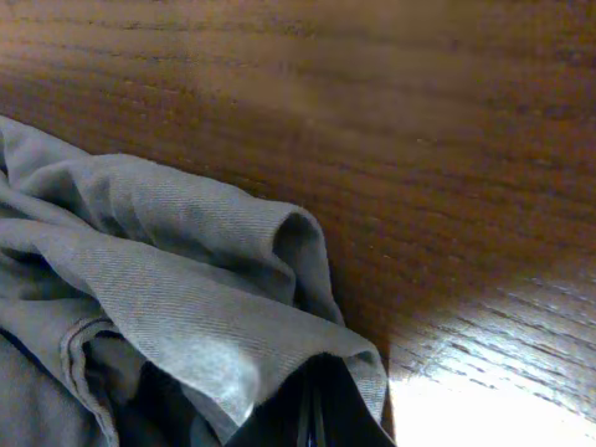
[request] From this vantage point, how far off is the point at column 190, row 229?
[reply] ~3.8 inches.
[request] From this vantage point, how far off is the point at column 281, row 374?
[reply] ~3.0 inches.
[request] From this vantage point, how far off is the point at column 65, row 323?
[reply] ~4.9 inches.
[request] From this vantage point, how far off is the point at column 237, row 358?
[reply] ~3.2 inches.
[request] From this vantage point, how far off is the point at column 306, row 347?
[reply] ~3.2 inches.
